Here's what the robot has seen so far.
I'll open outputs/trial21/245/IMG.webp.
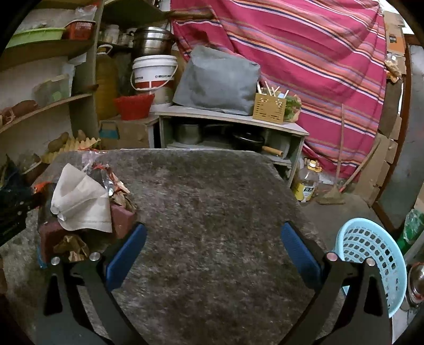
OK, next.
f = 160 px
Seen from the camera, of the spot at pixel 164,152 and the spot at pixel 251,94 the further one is the spot at pixel 251,94.
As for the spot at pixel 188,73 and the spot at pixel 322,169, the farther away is the spot at pixel 322,169.
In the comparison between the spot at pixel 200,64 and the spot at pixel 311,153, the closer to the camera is the spot at pixel 200,64.
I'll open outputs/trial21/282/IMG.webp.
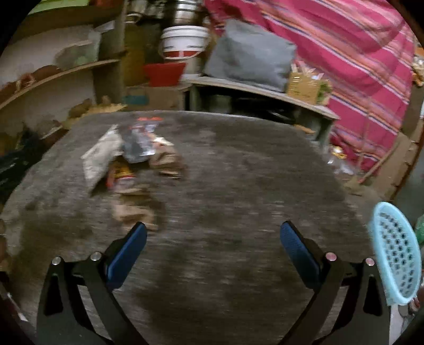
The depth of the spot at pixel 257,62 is 0.647 meters.
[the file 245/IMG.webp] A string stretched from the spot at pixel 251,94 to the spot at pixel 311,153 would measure 0.753 meters.
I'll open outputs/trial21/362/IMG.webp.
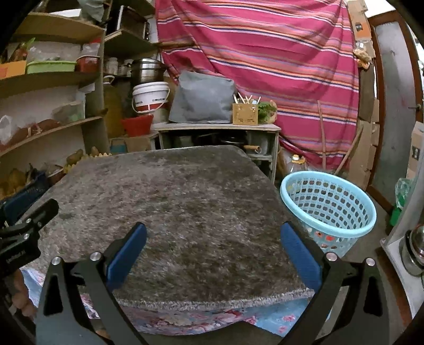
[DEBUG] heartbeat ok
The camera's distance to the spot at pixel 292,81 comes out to 1.069 meters.
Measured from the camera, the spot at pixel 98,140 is 0.901 meters away.
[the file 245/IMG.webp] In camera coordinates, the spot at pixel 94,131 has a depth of 0.699 meters.
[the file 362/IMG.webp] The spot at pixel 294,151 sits 1.312 meters from the camera.
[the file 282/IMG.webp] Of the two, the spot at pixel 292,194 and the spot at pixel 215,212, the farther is the spot at pixel 292,194.
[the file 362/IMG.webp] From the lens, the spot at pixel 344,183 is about 0.346 meters away.
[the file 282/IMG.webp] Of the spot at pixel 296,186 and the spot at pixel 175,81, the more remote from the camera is the spot at pixel 175,81.
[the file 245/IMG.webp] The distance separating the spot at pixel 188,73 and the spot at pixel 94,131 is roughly 0.624 meters.
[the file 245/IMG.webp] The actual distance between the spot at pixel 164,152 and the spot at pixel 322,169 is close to 1.296 meters.
